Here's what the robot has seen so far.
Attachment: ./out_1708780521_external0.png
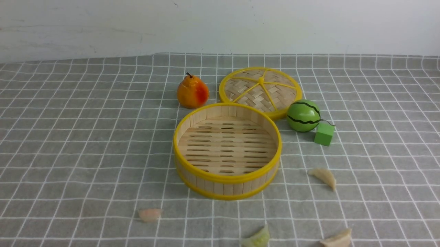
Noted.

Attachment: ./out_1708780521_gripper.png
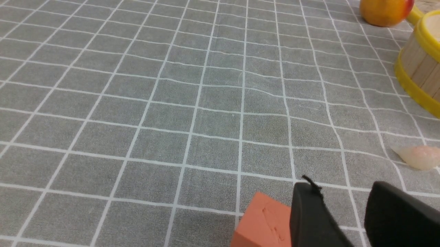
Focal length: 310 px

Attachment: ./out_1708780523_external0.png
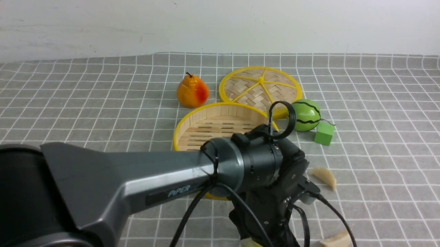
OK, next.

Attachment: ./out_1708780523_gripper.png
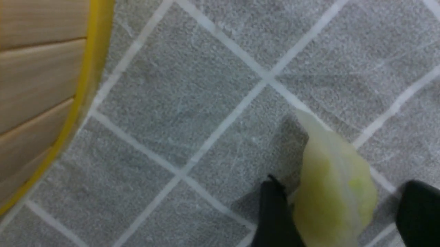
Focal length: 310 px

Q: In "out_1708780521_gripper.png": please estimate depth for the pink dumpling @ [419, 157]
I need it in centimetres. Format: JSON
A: {"answer_cm": 31.5}
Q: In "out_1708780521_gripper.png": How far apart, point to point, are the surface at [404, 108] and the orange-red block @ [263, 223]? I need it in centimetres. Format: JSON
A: {"answer_cm": 27.6}
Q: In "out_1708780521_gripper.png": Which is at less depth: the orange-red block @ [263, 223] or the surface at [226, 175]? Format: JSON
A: {"answer": "orange-red block @ [263, 223]"}
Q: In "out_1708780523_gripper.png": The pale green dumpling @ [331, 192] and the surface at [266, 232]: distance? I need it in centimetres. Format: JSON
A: {"answer_cm": 3.3}
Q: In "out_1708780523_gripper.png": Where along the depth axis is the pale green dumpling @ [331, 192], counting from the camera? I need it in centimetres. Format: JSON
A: {"answer_cm": 10.6}
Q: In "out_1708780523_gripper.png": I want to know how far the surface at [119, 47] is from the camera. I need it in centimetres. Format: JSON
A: {"answer_cm": 10.5}
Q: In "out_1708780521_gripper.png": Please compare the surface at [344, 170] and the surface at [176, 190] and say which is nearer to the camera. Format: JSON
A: {"answer": "surface at [176, 190]"}
